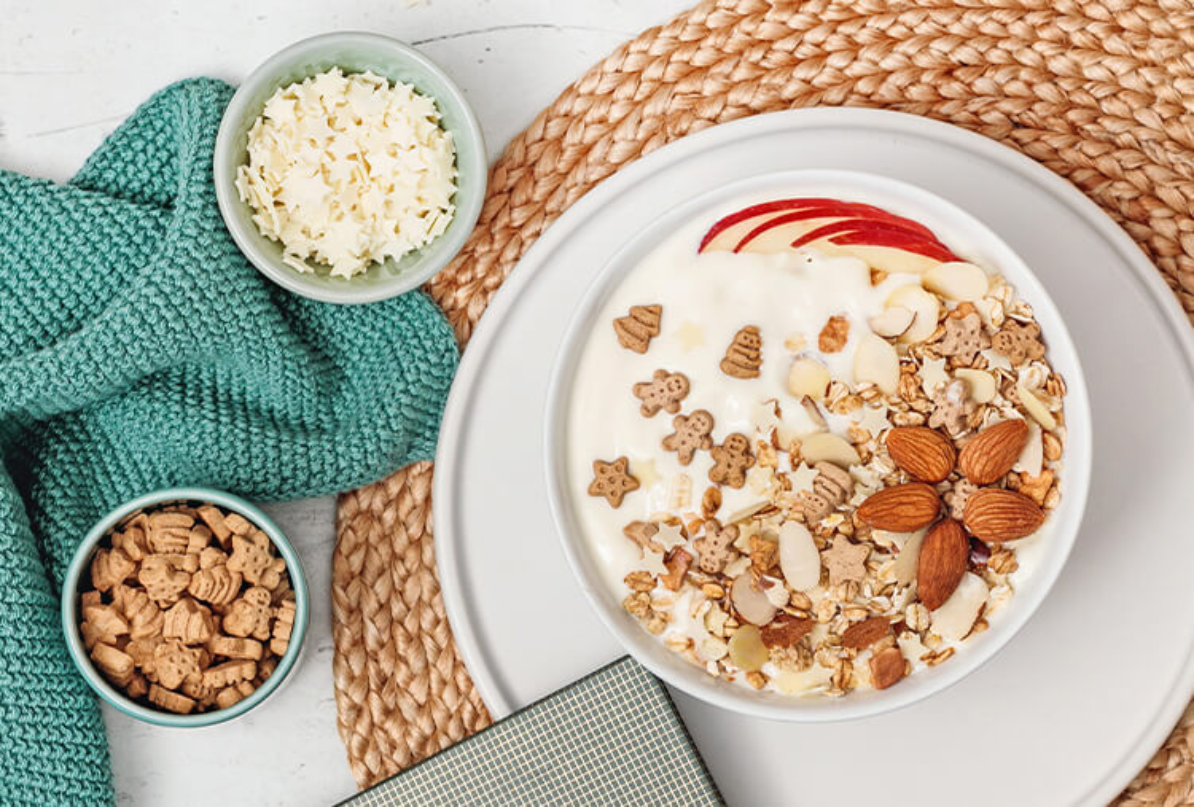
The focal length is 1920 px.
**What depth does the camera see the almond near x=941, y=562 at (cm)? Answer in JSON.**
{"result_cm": 49.4}

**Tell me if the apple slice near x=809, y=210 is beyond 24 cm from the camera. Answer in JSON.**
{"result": true}

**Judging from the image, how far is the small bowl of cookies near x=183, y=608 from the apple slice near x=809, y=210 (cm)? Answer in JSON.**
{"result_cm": 20.9}

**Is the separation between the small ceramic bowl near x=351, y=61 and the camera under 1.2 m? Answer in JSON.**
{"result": true}

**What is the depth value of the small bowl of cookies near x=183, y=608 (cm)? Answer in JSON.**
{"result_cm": 54.6}

